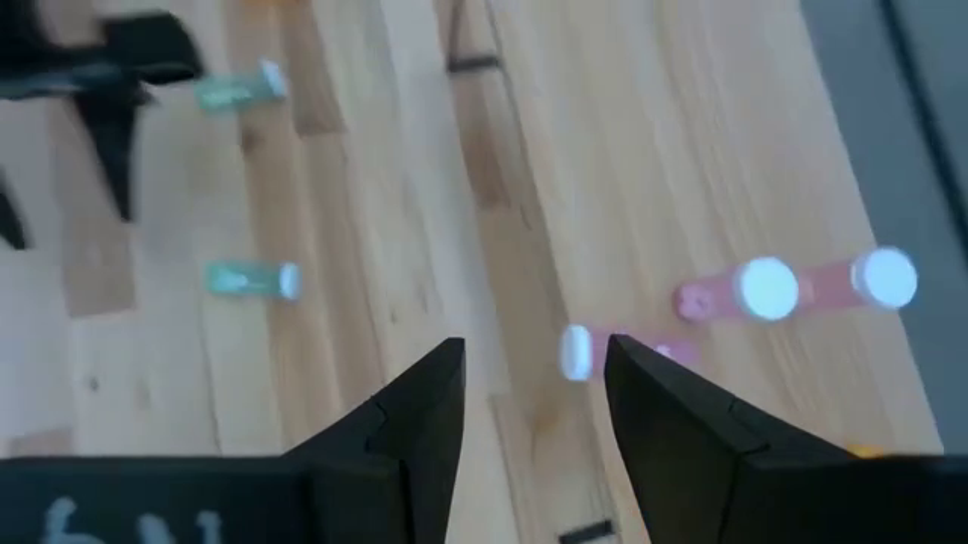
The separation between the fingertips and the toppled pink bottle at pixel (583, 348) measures 13.7 centimeters.
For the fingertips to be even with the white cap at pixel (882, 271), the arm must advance 10.7 centimeters.
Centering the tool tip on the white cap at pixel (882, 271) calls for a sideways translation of 16.3 centimeters to the right.
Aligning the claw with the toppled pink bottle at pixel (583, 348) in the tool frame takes 3.5 centimeters to the right and 6.2 centimeters down.
